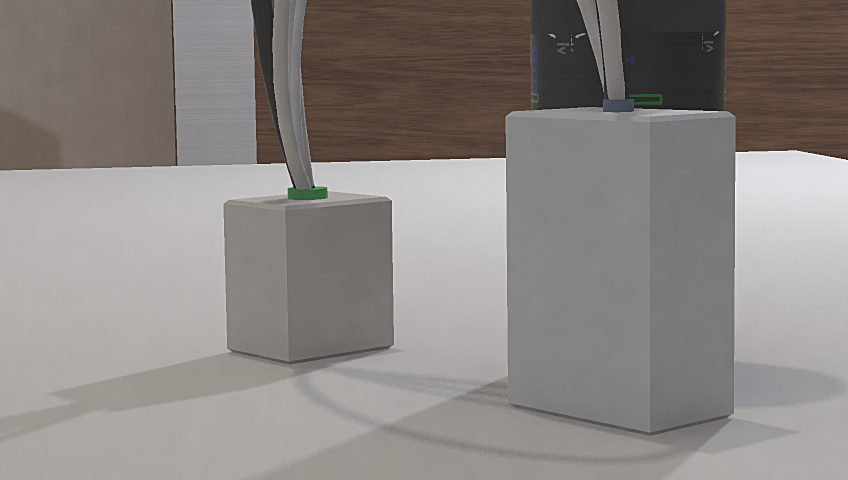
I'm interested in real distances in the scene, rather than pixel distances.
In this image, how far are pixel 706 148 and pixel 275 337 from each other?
255 mm

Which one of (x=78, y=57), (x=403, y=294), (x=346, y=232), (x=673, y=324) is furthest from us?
(x=78, y=57)

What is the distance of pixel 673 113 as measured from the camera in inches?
28.39

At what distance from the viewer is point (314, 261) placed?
0.88 metres

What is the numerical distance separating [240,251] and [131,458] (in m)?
0.22

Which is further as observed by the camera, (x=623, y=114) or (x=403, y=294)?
(x=403, y=294)

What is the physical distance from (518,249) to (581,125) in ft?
0.21

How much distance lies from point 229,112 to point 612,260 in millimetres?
2517

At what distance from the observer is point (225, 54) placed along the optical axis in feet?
10.43

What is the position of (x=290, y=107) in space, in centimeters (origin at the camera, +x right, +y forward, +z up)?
(-6.2, 85.7, 6.2)

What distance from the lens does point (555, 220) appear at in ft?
2.43

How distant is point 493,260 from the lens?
4.107 feet

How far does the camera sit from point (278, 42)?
828 mm

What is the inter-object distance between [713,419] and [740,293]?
1.169ft

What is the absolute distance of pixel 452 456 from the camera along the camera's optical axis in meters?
0.69

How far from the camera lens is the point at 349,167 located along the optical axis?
2096mm

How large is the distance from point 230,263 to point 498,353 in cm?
13.9

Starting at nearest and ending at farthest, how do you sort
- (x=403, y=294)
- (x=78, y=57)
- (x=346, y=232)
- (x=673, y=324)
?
(x=673, y=324)
(x=346, y=232)
(x=403, y=294)
(x=78, y=57)

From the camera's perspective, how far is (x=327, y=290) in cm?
88.5

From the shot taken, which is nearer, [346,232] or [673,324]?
[673,324]

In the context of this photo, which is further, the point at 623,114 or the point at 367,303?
the point at 367,303

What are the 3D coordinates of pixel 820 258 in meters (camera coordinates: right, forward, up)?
(0.267, 1.238, -0.012)

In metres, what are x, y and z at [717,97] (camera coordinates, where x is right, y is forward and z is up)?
(0.130, 0.814, 0.063)
